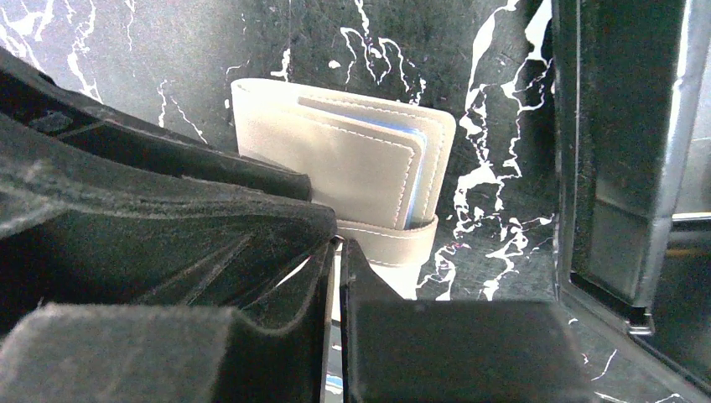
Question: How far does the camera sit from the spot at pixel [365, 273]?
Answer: The camera is 4.1 in from the spot at pixel [365, 273].

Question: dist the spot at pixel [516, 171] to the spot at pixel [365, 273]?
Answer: The distance is about 2.7 in.

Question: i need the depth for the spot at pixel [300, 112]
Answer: That's 4.9 in.

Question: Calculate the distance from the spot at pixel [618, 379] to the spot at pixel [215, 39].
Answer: My estimate is 9.3 in.

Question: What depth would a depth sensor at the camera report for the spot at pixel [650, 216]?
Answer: The depth is 3.2 in.

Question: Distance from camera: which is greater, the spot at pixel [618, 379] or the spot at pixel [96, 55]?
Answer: The spot at pixel [618, 379].

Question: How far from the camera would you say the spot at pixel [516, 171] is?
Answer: The depth is 5.1 in.

